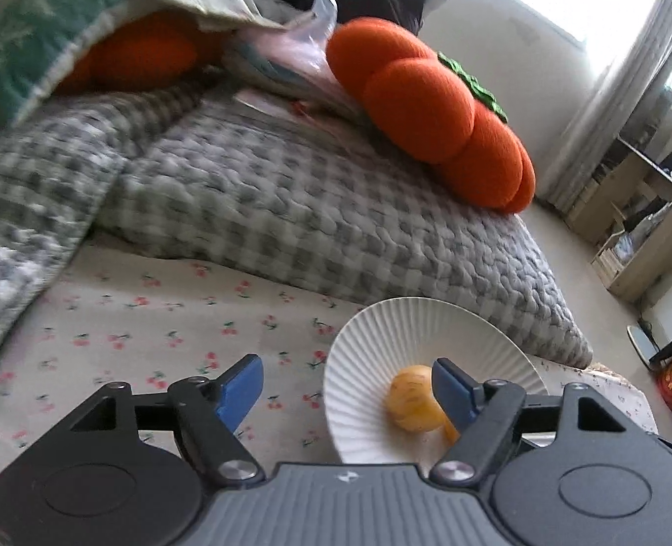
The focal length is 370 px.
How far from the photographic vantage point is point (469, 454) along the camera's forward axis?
0.062 meters

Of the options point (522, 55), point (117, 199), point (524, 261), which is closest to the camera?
point (117, 199)

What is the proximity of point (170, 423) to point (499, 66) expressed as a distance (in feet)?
7.873

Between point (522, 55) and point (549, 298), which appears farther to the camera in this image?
point (522, 55)

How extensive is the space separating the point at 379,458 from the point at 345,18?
950 millimetres

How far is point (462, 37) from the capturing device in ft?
5.763

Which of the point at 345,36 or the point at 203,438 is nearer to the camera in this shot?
the point at 203,438

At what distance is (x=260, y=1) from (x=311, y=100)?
0.370 m

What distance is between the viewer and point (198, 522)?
4.6 centimetres

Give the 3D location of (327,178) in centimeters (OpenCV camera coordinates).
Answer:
(-0.9, -9.5, 36.3)

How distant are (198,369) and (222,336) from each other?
0.109 feet

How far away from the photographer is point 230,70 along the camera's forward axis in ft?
1.503

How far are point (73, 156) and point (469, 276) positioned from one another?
40.0 centimetres

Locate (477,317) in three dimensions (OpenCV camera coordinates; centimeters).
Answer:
(13.3, 4.2, 32.8)

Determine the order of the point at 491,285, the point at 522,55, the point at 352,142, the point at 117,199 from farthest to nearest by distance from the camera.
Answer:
the point at 522,55
the point at 352,142
the point at 491,285
the point at 117,199

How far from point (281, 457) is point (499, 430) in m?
0.192

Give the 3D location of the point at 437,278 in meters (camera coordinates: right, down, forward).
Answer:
(0.098, 0.005, 0.349)

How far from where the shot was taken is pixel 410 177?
0.445 metres

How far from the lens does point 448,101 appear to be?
35.8cm

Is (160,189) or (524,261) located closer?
(160,189)

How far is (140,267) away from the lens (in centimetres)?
28.6

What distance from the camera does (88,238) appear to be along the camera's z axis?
28.4 centimetres

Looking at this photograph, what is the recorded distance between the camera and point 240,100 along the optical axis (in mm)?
399
